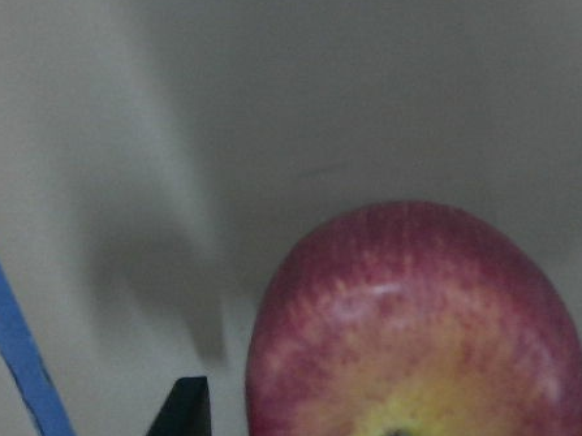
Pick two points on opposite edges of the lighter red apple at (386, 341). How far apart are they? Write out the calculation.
True span ≈ 7.3 cm
Opposite edges: (251, 341), (578, 341)
Span in the image = 578 − 251 = 327 px
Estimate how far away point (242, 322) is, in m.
0.184
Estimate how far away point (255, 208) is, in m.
0.176
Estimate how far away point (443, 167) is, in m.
0.176
